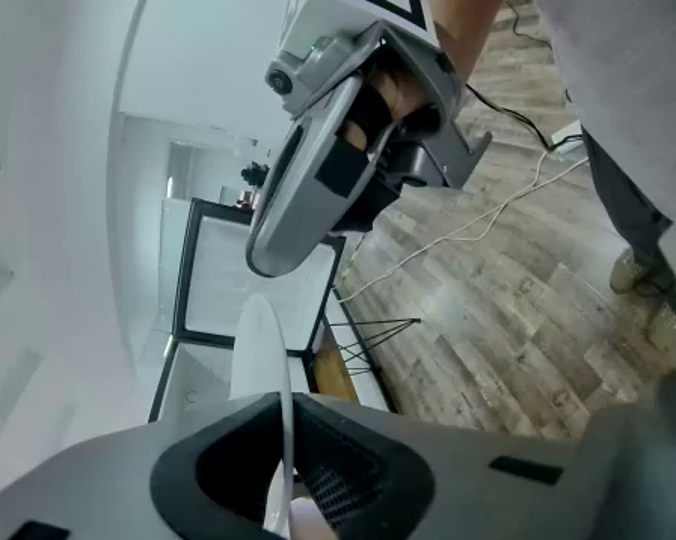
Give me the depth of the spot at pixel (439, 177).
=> 6.0 in
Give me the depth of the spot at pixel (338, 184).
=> 4.2 in
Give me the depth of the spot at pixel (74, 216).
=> 47.2 in
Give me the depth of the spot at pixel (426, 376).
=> 52.8 in
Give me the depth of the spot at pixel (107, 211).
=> 56.4 in
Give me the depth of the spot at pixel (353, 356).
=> 67.0 in
